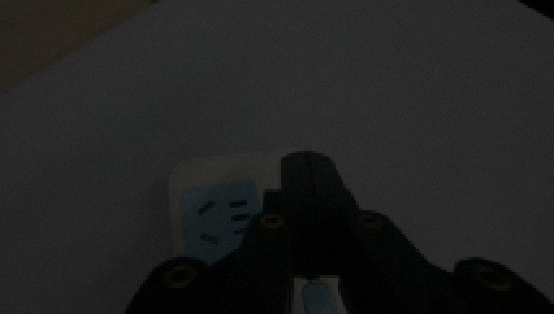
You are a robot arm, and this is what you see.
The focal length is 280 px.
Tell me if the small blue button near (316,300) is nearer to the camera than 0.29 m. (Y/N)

Y

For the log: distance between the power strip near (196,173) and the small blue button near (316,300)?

0.076 m

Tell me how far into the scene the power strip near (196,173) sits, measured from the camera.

0.130 m

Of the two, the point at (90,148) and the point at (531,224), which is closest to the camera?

the point at (90,148)

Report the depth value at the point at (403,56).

0.232 m

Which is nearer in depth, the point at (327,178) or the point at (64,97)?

the point at (327,178)

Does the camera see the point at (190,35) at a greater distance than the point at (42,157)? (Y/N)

Y

